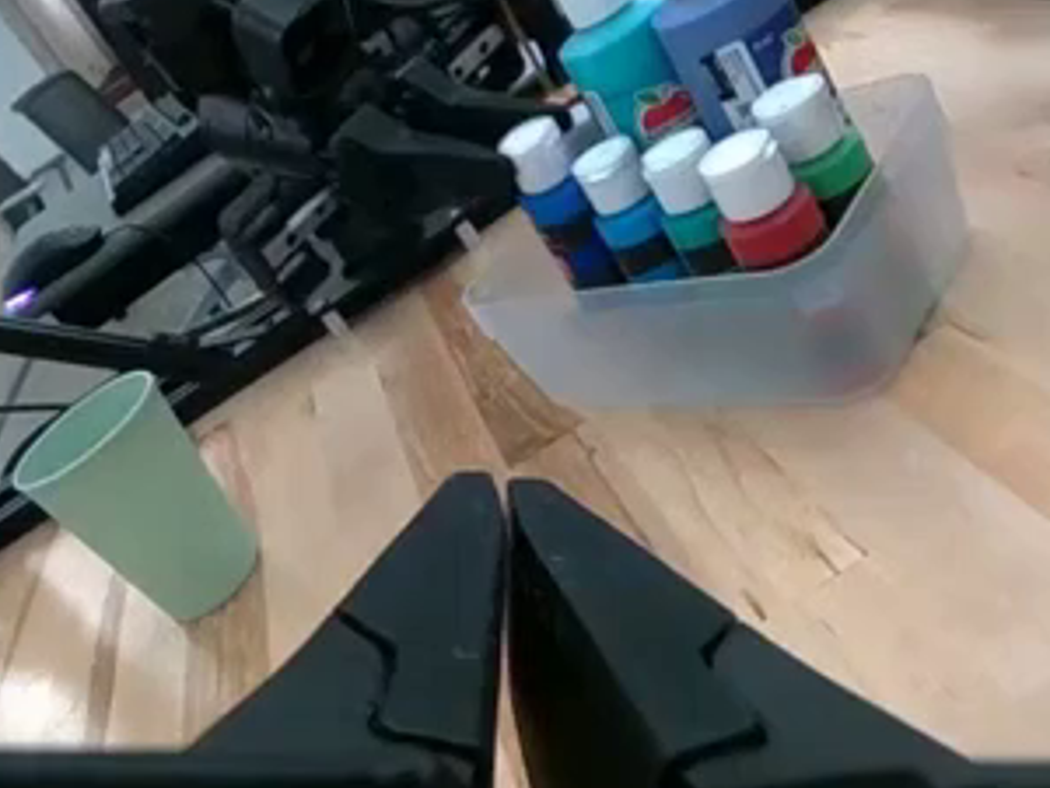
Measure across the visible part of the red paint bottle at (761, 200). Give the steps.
Real span ≈ 4.8 cm
Edges: (731, 139), (792, 261)
Span in the image = √((792 - 731)² + (261 - 139)²) = 136 px
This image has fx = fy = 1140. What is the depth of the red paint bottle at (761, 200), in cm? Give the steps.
Depth = focal length · real span / span in the image = 1140 · 4.8 / 136 = 40.2 cm
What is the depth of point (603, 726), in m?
0.072
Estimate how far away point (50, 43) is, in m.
4.811
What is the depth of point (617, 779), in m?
0.070
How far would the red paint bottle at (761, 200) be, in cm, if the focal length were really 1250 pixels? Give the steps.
Depth = focal length · real span / span in the image = 1250 · 4.8 / 136 = 44.1 cm
